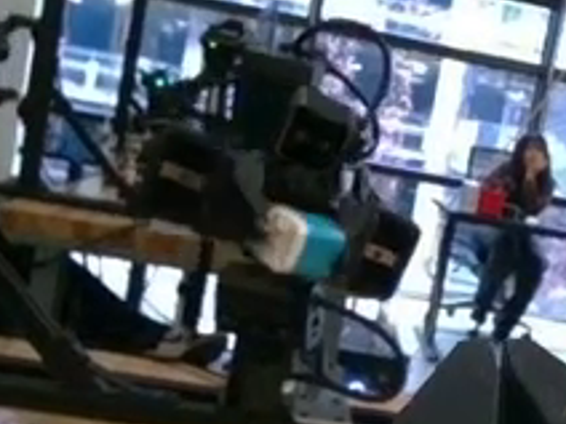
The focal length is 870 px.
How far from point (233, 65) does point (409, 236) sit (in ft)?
0.564

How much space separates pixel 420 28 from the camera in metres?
4.473

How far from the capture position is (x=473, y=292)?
164.23 inches

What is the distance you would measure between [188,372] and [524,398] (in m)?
0.791

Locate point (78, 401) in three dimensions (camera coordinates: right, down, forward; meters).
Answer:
(-0.164, 0.157, 0.746)

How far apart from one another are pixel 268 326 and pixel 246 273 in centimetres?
4.9

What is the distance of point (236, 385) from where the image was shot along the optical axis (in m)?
0.743

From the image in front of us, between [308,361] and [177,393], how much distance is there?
4.64 inches

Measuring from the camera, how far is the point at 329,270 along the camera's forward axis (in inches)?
22.51

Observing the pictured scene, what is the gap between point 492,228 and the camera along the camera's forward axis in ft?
13.543

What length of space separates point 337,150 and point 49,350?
0.313 metres

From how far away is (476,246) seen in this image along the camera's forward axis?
4.177m

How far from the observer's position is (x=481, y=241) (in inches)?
164.23

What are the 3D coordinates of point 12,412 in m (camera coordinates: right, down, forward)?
(-0.214, 0.162, 0.738)

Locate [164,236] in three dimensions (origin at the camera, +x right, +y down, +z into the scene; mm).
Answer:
(-220, 47, 1741)

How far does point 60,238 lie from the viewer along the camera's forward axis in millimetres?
1746

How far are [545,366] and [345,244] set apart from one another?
1.597 feet

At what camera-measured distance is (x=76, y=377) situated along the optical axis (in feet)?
2.459
